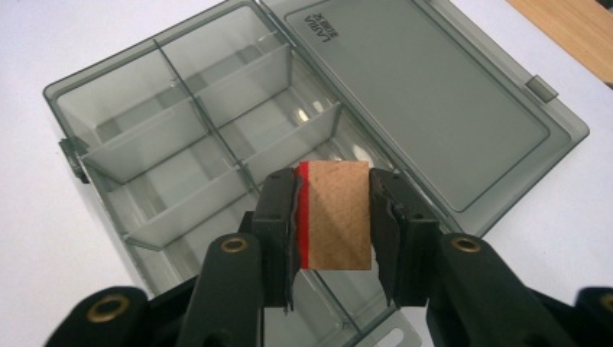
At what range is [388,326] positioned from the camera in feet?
0.46

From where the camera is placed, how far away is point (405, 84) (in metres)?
0.22

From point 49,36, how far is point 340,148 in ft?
0.75

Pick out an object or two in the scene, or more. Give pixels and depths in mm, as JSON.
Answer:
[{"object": "wooden block", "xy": [336, 216], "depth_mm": 88}, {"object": "lid", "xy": [412, 93], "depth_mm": 217}]

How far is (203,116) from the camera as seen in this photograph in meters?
0.18

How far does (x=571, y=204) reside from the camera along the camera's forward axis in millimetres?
202

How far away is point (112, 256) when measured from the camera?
179mm

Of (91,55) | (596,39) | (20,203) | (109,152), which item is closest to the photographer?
(109,152)

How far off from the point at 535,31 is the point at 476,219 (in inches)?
6.94

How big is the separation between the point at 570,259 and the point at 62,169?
1.044ft

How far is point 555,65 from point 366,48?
0.486 ft

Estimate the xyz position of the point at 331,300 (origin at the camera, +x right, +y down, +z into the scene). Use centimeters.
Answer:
(1.4, 7.1, 17.5)

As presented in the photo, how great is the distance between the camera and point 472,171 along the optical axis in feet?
0.65

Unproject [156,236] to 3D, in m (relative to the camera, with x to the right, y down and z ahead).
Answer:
(-0.077, 0.033, 0.162)

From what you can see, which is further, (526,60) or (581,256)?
(526,60)

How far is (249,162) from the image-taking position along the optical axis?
16.0 centimetres

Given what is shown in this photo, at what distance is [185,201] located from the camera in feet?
0.49

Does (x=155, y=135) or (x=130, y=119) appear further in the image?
(x=130, y=119)
